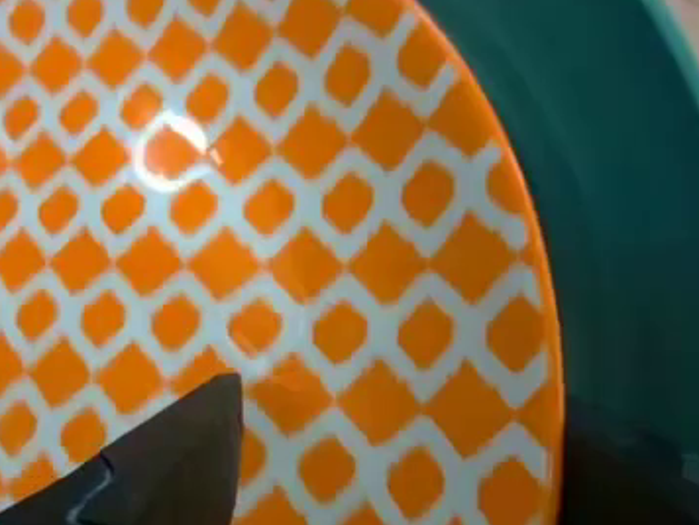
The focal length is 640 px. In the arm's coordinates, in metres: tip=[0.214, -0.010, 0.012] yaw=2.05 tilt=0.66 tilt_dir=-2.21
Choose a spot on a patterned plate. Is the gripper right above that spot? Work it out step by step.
Patterned plate: pixel (160, 140)
Where the gripper would land: (394, 398)
Gap right in the picture ≈ -0.048 m
Gap up in the picture ≈ 0.053 m
Picture right, in the arm's axes = (cos(yaw), sin(yaw)) = (cos(2.05), sin(2.05)) = (-0.461, 0.887)
Picture up, in the arm's axes = (-sin(yaw), cos(yaw)) = (-0.887, -0.461)
Move = gap right * picture right + gap up * picture up = -0.048 * (-0.461, 0.887) + 0.053 * (-0.887, -0.461) = (-0.025, -0.067) m
Goal = tip + move = (0.214, -0.010) + (-0.025, -0.067) = (0.189, -0.077) m
Distance to move = sqrt((-0.025)^2 + (-0.067)^2) = 0.072 m
Lined up (within 0.02 m)? 0.072 >= 0.02, so no
